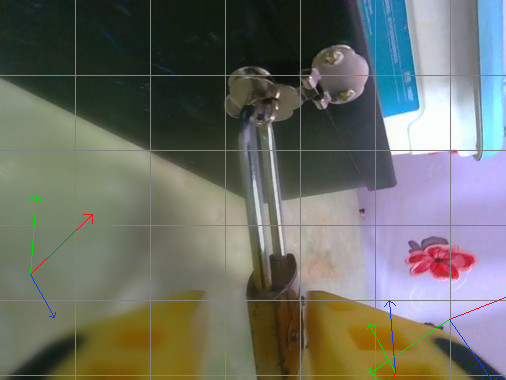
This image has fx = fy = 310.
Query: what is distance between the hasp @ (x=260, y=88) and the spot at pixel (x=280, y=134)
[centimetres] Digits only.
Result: 3.1
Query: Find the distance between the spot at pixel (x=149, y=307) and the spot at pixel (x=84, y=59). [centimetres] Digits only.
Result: 6.2
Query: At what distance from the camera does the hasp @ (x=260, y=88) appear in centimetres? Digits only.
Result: 7.3
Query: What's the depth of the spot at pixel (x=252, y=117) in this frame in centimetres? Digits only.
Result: 7.6
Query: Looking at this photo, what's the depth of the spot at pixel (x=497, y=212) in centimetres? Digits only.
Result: 59.9
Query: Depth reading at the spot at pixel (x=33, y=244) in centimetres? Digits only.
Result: 7.9
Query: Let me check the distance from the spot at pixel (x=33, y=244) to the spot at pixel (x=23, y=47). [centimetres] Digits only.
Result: 4.7
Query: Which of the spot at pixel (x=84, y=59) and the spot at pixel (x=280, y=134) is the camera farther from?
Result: spot at pixel (x=280, y=134)
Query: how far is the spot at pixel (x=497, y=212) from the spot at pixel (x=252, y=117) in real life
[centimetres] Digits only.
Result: 71.0
